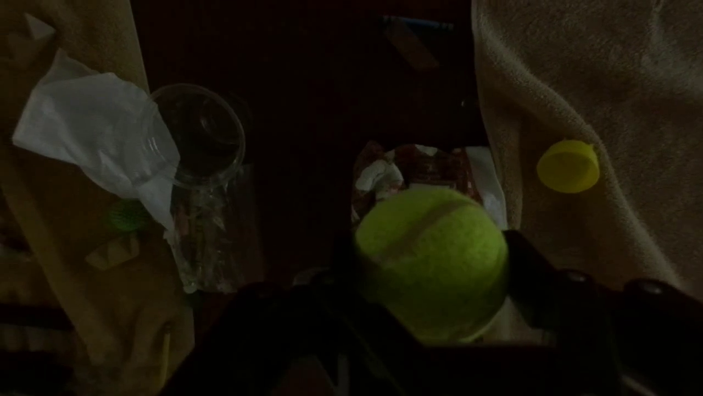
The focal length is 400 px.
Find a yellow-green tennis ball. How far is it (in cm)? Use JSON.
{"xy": [430, 241], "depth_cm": 13.8}
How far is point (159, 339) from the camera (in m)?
0.571
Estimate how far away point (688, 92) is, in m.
0.426
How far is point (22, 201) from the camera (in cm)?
48.1
